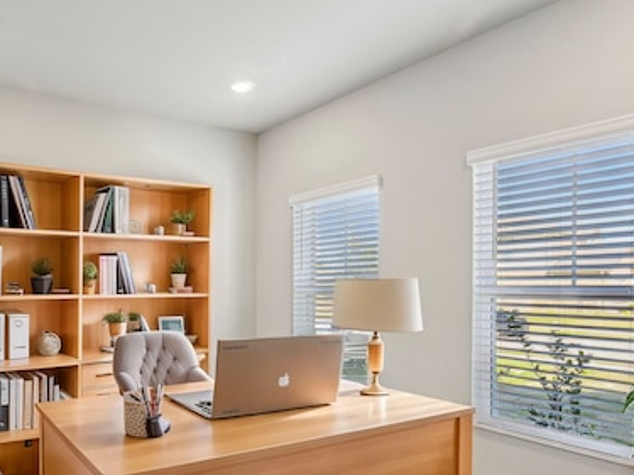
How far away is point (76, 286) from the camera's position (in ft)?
10.1

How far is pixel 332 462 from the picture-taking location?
1696 mm

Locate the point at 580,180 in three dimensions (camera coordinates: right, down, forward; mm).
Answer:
(1095, -231, 2515)

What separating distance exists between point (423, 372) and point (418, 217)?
0.85 metres

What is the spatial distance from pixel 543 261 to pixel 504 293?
0.23 metres

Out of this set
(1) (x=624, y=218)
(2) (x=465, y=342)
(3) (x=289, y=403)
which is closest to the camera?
(3) (x=289, y=403)

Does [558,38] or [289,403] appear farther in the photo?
[558,38]

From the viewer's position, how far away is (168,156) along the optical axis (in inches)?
153

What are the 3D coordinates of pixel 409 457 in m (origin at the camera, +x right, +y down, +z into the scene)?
(0.32, 0.78, 1.90)

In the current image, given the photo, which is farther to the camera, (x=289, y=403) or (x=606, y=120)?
(x=606, y=120)

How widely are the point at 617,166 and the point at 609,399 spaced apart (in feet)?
3.10

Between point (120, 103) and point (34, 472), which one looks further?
point (120, 103)

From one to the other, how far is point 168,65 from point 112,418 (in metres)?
2.05

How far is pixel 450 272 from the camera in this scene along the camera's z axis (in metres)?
2.92

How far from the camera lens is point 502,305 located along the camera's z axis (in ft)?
9.02

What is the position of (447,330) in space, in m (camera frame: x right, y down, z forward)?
(0.66, 0.49, 2.91)

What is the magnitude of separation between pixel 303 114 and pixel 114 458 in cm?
303

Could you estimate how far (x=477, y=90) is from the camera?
2.88 meters

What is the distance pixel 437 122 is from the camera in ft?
10.0

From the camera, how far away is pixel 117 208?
3.36 metres

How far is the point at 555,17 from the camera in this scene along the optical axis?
103 inches

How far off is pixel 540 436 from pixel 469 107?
5.27ft

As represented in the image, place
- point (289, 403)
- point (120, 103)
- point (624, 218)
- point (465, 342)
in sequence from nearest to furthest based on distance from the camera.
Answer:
1. point (289, 403)
2. point (624, 218)
3. point (465, 342)
4. point (120, 103)
